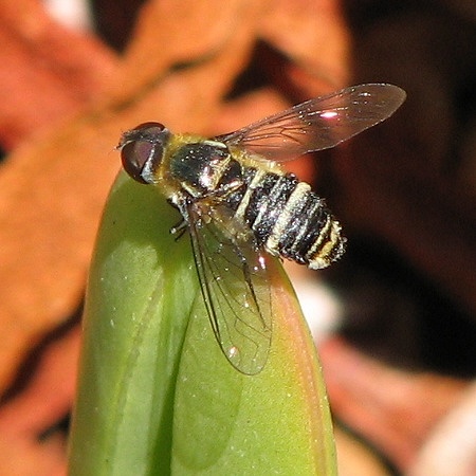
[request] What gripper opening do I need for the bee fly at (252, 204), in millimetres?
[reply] 11 millimetres
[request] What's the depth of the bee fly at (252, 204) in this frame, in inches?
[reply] 2.9 inches
